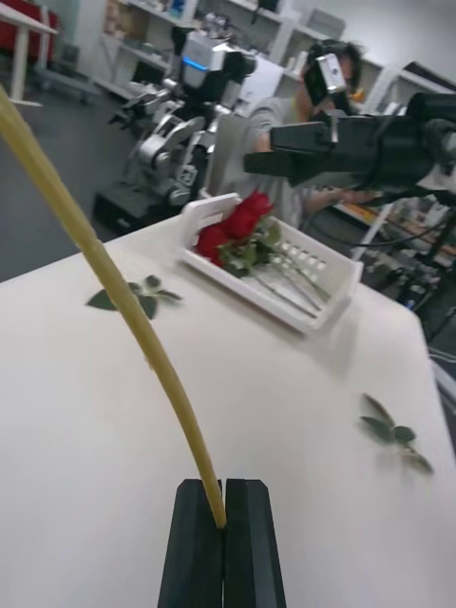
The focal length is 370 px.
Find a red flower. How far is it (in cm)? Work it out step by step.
Location: (209, 241)
Edge pixels: (198, 240), (221, 245)
Span in the image = √((221 - 198)² + (245 - 240)²) = 24 px
Actual span ≈ 5.2 cm
Depth = focal length · actual span / span in the image = 370 · 5.2 / 24 = 80.2 cm
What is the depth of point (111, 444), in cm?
38.9
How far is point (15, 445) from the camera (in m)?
0.350
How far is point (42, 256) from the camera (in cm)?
199.4
